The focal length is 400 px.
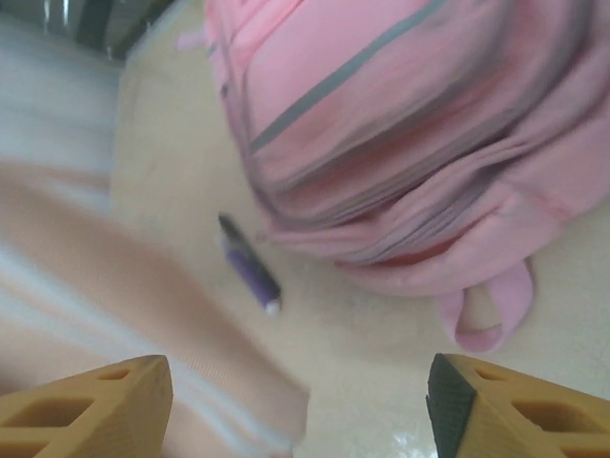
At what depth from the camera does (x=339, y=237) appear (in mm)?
276

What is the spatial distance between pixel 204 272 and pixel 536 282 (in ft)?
1.26

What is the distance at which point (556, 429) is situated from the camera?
0.07 meters

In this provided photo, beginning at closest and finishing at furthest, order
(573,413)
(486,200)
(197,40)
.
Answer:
(573,413) < (486,200) < (197,40)

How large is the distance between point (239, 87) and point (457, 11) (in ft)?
0.65

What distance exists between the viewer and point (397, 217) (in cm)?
24.3

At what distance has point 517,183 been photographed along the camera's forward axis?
20.3cm

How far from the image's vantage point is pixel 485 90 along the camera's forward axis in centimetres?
21.1

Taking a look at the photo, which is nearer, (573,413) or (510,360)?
(573,413)

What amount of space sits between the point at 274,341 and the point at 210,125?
301mm

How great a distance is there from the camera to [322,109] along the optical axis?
277mm

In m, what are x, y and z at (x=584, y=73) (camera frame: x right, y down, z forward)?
(0.130, -0.072, 0.185)

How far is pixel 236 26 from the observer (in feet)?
1.20

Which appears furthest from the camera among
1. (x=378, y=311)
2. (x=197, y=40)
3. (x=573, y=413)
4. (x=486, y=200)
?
(x=197, y=40)

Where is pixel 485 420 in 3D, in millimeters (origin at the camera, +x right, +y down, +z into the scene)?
(31, 33, 68)

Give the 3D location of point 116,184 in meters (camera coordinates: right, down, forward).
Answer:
(-0.369, -0.088, 0.782)

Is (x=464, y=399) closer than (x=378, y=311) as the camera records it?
Yes

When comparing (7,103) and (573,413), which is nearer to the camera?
(573,413)

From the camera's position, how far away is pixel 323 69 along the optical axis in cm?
27.9

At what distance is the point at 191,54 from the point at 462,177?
51.4 centimetres

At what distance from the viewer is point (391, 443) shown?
29.8 centimetres

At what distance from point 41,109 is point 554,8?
81.9 cm

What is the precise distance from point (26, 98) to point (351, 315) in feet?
2.38
